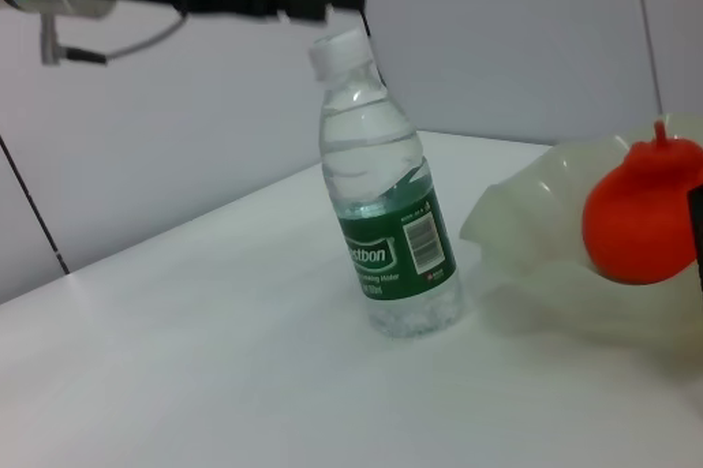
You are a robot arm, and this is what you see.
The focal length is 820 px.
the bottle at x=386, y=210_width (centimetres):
6.0
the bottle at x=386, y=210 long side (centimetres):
17.7
